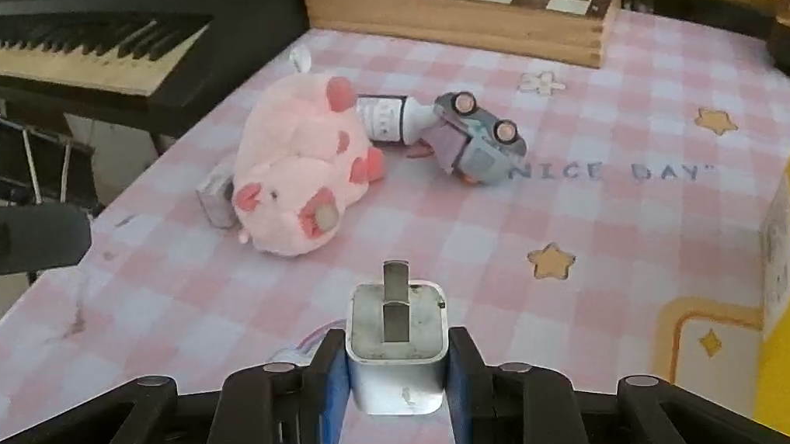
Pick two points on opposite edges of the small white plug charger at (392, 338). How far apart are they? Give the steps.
Physical size: about 2.1 cm
Edge pixels: (346, 338), (447, 338)
Apparent size = 447 - 346 = 101 px
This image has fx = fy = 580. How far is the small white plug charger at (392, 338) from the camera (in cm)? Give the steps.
Distance = focal length * physical size / apparent size = 580 * 2.1 / 101 = 12.1 cm
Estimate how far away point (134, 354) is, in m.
0.280
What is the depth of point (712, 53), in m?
0.465
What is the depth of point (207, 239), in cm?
34.3
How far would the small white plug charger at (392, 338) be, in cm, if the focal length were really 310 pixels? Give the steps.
Distance = focal length * physical size / apparent size = 310 * 2.1 / 101 = 6.4 cm
